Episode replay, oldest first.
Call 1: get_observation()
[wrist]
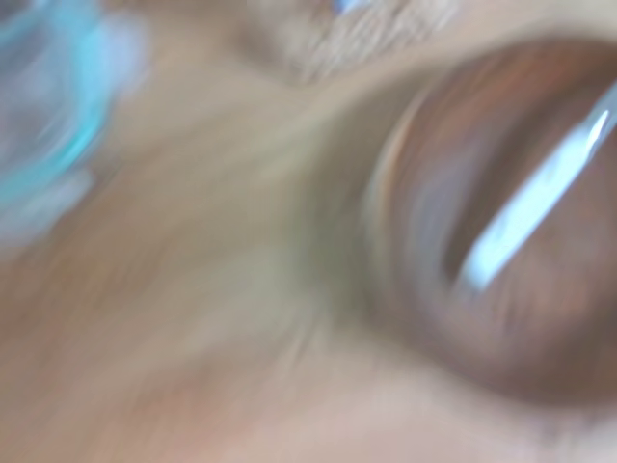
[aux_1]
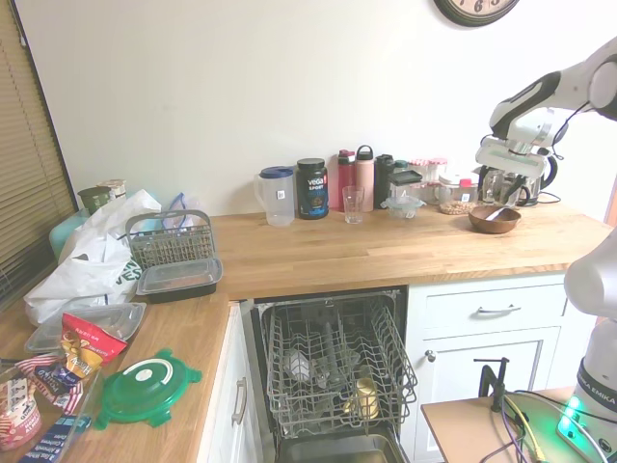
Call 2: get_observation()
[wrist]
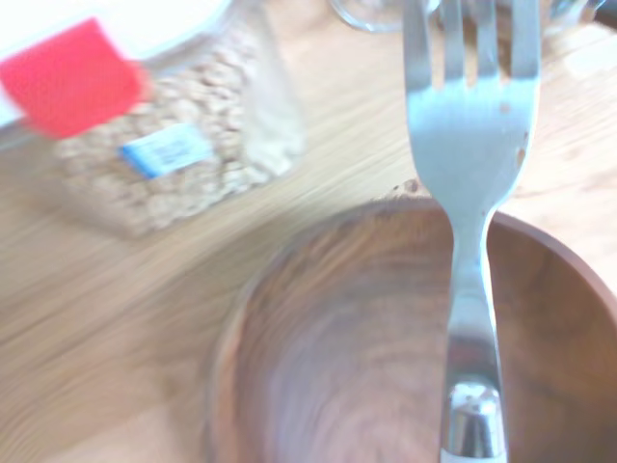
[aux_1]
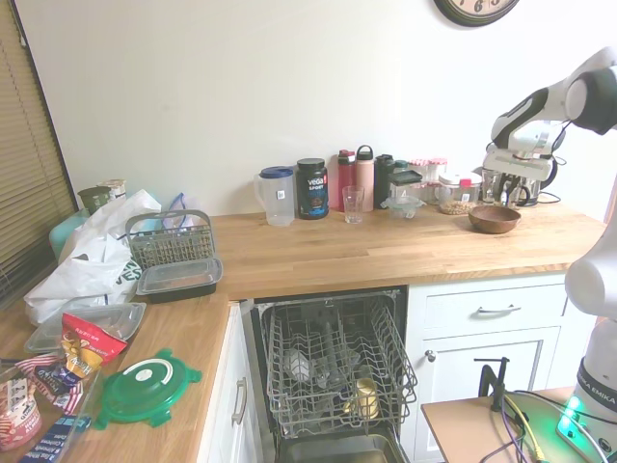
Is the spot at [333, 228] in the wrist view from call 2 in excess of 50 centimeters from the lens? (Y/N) N.
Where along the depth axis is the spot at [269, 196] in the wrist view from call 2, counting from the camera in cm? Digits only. 33.8
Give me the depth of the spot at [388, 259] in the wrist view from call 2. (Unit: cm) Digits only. 29.0
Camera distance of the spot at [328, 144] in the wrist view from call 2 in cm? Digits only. 34.2
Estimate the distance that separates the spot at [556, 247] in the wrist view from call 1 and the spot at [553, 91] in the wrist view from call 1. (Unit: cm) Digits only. 8.4
